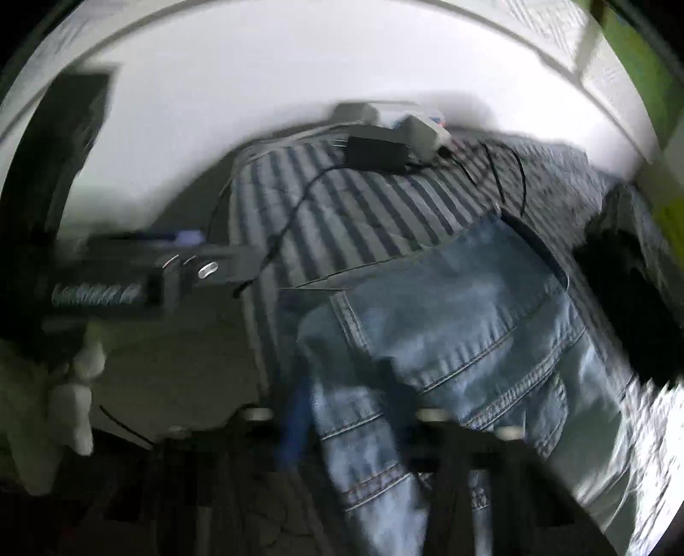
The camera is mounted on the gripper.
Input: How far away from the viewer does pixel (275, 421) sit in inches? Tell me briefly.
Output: I'd say 3.0 inches.
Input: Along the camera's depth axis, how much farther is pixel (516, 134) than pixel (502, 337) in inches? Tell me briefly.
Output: Looks like 8.1 inches.
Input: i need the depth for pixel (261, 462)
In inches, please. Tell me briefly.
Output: Around 2.6 inches.
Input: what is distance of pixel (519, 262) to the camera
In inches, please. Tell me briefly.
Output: It's about 6.6 inches away.
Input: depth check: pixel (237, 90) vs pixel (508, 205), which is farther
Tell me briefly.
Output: Pixel (508, 205), by depth.
